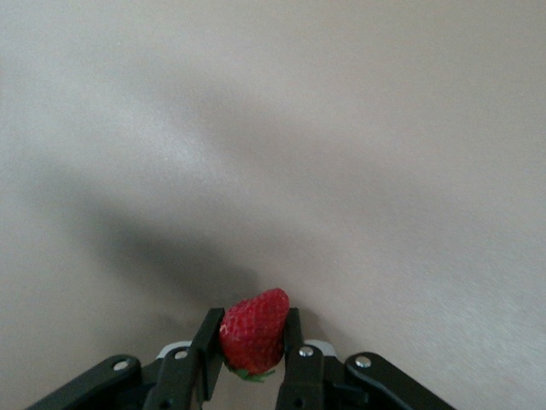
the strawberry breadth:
2.6 cm
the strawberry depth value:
12.8 cm
